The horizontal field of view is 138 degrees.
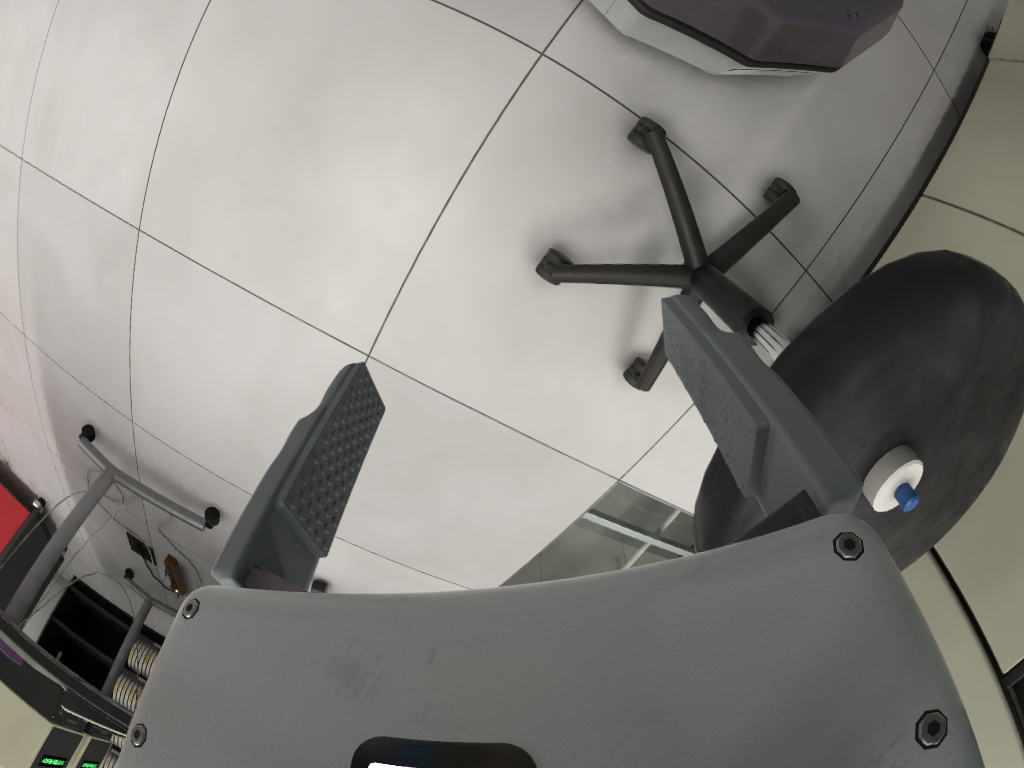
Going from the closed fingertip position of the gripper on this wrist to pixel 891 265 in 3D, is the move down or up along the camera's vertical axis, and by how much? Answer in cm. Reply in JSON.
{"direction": "up", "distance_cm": 5.3}

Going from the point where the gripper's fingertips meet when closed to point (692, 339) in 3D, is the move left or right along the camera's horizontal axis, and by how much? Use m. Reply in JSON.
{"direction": "right", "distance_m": 0.048}

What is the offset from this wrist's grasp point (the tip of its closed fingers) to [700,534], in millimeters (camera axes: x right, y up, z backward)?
(118, -104, -93)

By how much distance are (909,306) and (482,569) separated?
118.7 centimetres

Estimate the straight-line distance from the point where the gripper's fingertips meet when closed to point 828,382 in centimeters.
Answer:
14.7

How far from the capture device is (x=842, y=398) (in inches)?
6.13

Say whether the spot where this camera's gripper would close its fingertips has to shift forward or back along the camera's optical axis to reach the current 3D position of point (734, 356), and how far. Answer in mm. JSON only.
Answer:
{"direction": "back", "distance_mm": 52}

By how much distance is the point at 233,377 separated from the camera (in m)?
0.81

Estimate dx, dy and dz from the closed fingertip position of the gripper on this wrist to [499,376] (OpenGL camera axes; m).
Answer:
(-0.024, 0.005, -0.656)

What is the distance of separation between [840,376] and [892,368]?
0.098 ft

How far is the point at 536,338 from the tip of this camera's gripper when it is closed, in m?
0.62

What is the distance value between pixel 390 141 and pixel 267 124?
23.2cm

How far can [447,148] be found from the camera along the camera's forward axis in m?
0.59

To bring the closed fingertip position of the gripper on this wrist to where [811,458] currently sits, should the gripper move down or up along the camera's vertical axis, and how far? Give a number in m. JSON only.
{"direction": "down", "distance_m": 0.023}

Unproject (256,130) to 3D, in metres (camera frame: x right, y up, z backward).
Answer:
(-0.437, 0.434, -0.548)

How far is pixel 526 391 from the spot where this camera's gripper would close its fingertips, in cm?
67.4

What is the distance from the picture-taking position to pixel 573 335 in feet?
2.48

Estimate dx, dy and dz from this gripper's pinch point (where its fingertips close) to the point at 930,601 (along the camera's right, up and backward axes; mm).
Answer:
(476, -257, -124)

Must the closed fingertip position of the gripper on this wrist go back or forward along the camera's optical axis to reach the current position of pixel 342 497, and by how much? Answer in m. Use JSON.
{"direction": "back", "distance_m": 0.031}

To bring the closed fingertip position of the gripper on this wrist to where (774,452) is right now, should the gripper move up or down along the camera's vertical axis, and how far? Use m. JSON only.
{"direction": "down", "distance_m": 0.023}
